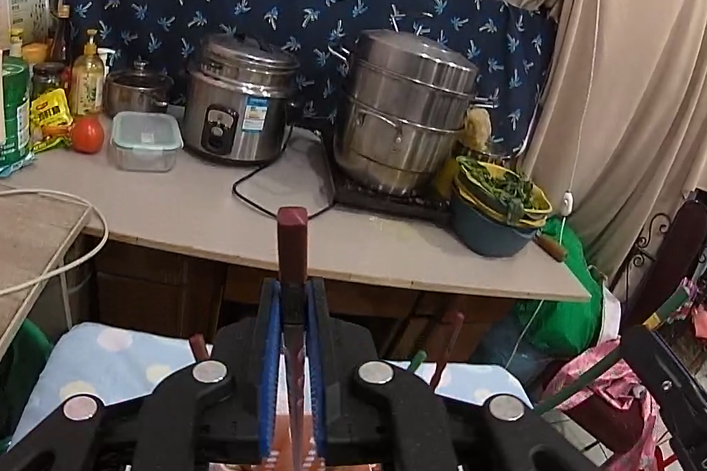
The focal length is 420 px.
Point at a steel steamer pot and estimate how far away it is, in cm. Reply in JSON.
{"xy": [406, 112], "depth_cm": 81.5}
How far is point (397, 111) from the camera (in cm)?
82.0
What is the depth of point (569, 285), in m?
0.81
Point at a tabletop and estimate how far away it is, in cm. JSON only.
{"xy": [362, 243], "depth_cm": 79.4}
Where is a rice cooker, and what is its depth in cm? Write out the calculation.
Pixel: (241, 108)
Endpoints: (187, 92), (288, 107)
Apparent size = sqrt((288 - 187)^2 + (107 - 92)^2) = 102 px
True size: about 22.5 cm
Depth = focal length * true size / apparent size = 420 * 22.5 / 102 = 92.6 cm
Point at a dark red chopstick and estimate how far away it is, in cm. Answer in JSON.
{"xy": [293, 284], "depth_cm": 10.7}
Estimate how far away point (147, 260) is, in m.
0.81
